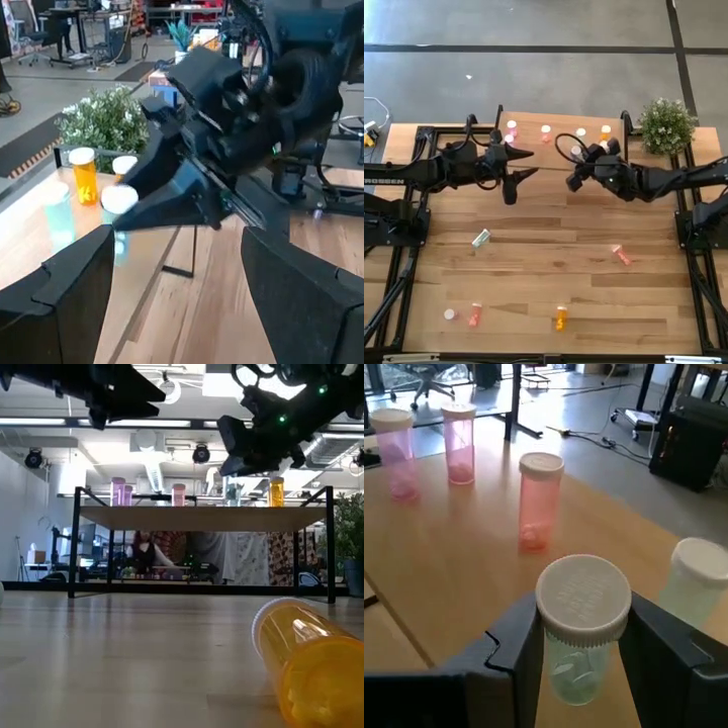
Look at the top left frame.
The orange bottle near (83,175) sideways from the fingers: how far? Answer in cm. 9.0 centimeters left
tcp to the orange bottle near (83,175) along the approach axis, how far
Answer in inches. 9.7 inches
